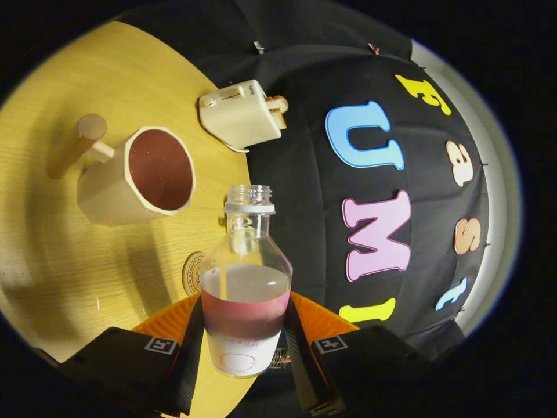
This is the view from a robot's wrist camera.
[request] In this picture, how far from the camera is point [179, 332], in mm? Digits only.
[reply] 70
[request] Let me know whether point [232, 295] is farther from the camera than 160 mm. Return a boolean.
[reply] false
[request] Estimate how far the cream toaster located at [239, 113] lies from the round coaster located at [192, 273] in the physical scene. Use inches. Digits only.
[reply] 14.4
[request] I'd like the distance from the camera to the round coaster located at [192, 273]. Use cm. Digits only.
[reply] 23.4
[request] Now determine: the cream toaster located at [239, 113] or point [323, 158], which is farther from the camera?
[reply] point [323, 158]
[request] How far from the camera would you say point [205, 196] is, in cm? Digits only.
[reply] 34.7
